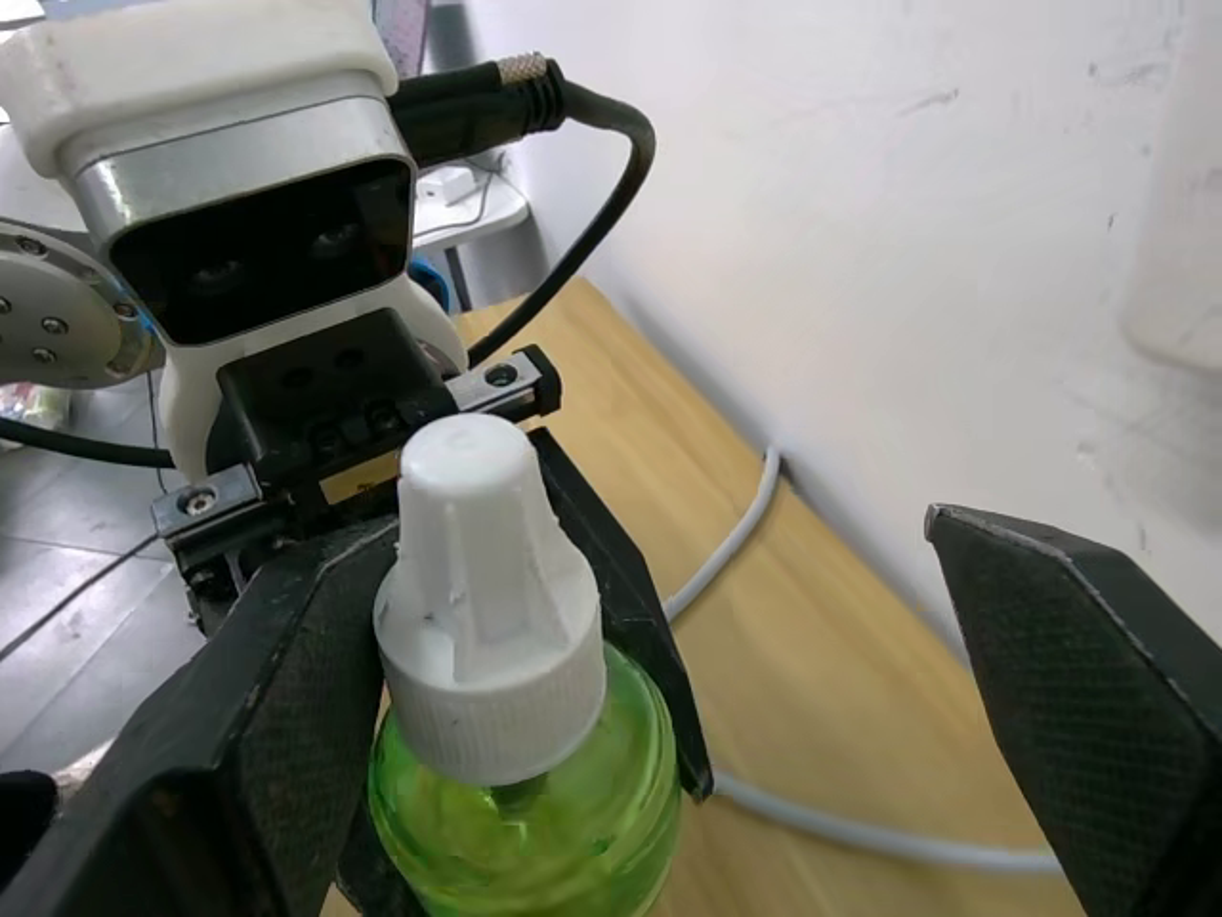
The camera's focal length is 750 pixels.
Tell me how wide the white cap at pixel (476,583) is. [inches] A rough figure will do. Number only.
1
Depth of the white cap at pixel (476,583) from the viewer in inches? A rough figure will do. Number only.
3
